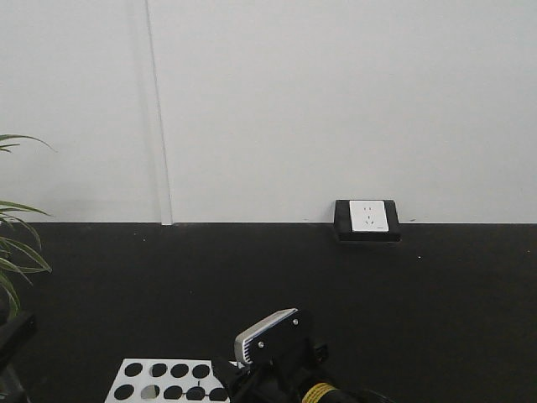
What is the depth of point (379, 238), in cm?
98.8
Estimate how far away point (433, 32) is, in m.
0.884
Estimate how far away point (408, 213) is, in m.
1.069
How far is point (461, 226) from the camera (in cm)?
107.4
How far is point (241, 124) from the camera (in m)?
0.972
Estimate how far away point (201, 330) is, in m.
0.742
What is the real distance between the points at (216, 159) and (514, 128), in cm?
70.7
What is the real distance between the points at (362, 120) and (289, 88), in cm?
18.5
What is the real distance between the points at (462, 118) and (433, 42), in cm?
19.4
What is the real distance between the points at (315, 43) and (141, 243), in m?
0.614
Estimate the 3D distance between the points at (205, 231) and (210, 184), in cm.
11.9
